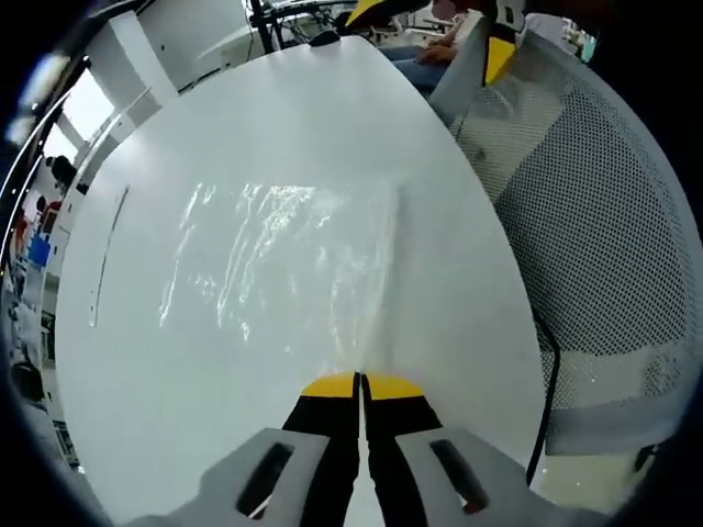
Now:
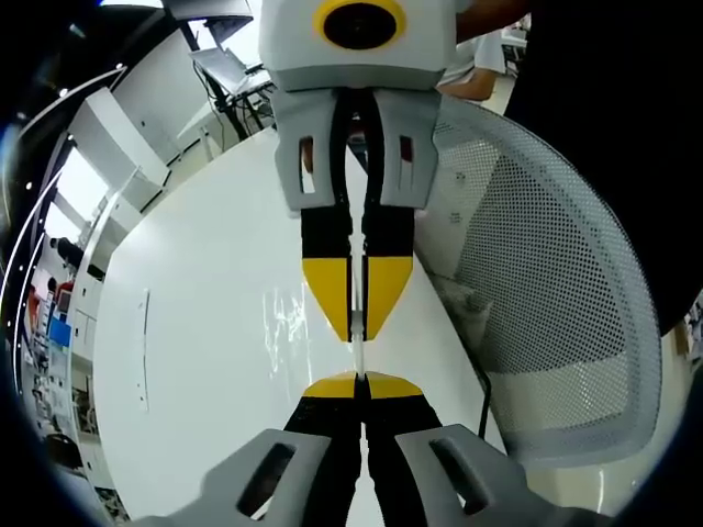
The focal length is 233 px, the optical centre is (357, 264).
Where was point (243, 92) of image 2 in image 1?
[286, 7]
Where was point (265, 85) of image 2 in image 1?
[317, 4]
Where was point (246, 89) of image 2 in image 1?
[291, 4]
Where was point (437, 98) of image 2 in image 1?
moved
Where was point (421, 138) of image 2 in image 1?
moved
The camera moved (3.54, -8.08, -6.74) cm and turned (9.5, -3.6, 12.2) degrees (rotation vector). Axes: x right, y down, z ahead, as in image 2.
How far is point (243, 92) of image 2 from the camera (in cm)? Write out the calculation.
Match in image 1: (286, 7)
Lens distortion: too large to triangulate
Depth: about 52.1 cm
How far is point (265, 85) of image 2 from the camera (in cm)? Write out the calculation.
Match in image 1: (317, 4)
Lens distortion: too large to triangulate
Depth: about 52.3 cm
